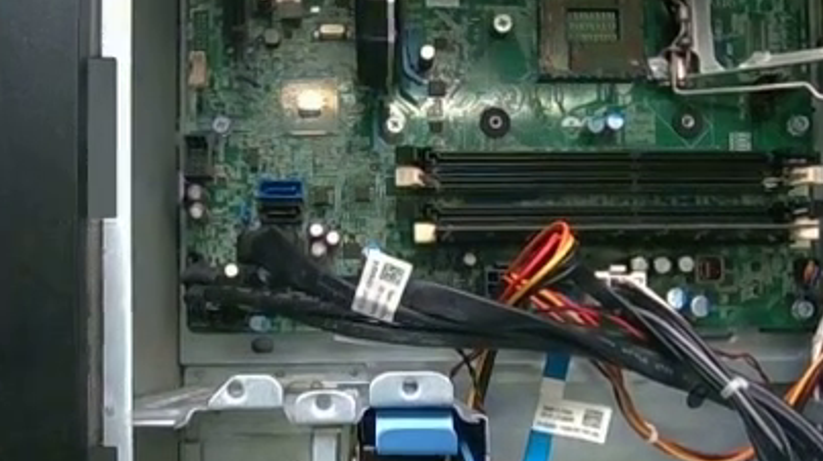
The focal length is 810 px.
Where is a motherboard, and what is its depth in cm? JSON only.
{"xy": [440, 15], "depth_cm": 31.4}
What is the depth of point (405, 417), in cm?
17.1
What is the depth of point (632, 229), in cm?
28.0
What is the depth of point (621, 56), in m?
0.312
